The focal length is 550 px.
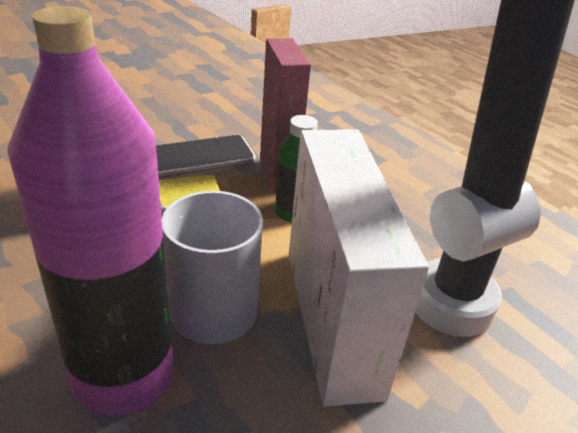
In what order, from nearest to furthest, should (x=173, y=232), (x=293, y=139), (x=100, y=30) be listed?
(x=173, y=232), (x=293, y=139), (x=100, y=30)

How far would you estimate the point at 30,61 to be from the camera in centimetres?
99.6

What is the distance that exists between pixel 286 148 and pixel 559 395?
0.365m

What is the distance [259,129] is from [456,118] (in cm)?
190.5

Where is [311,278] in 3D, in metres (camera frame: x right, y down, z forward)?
(0.020, 0.057, 0.505)

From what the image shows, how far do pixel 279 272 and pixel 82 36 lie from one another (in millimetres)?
359

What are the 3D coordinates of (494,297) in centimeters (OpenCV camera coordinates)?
(20.2, 8.0, 54.6)

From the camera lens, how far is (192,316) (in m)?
0.497

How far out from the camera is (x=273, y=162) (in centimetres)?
69.5

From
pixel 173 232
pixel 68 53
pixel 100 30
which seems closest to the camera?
pixel 68 53

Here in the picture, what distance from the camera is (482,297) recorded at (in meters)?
0.544

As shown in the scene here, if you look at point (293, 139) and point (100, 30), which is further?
point (100, 30)

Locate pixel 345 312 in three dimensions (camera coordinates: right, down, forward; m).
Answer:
(0.041, 0.070, 0.402)

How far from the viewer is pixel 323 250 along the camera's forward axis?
452 millimetres

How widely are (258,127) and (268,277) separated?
1.104 ft

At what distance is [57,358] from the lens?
0.491 meters

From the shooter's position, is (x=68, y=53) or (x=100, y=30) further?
(x=100, y=30)

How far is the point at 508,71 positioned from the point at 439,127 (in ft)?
6.967

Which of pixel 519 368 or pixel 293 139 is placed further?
pixel 293 139

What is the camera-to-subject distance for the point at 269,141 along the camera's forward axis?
70.6 cm

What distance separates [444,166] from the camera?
31.84 inches

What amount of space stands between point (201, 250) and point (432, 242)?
325 mm

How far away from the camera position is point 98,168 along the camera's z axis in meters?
0.314
